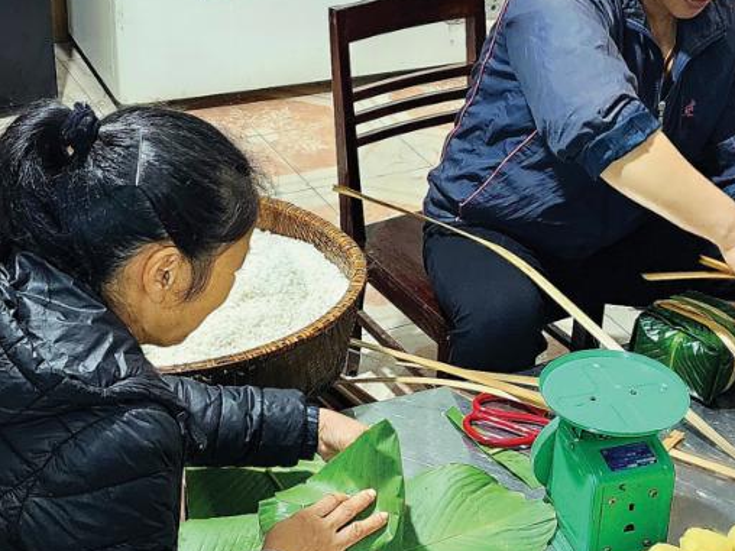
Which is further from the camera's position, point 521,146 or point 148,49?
point 148,49

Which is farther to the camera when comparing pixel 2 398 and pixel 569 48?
pixel 569 48

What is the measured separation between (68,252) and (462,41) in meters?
3.68

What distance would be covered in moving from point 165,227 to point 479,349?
3.15ft

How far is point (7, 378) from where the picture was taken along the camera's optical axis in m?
1.23

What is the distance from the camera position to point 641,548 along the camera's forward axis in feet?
5.07

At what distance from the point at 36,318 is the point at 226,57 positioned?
10.7ft

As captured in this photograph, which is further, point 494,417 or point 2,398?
point 494,417

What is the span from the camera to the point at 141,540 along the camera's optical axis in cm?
129

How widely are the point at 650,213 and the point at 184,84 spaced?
96.4 inches

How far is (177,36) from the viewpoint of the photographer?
4.30 meters

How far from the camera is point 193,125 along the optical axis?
1323 millimetres

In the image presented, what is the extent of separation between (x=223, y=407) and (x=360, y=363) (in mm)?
1435

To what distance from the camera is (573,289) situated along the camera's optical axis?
2.33 m

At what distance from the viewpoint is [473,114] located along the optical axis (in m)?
2.26

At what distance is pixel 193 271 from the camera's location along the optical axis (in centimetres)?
132

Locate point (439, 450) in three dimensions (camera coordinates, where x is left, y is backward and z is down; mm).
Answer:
(-101, -1765, 247)

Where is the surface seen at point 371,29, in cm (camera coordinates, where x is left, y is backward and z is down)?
(-1, -255, -50)

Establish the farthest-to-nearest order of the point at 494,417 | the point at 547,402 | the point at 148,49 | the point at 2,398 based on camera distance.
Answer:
1. the point at 148,49
2. the point at 494,417
3. the point at 547,402
4. the point at 2,398

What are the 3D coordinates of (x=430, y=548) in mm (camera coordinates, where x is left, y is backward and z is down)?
(-79, -1575, 344)

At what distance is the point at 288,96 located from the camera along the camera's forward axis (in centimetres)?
464

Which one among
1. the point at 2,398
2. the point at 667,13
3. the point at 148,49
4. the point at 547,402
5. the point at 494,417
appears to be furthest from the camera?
the point at 148,49

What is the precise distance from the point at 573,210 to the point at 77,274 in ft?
3.60
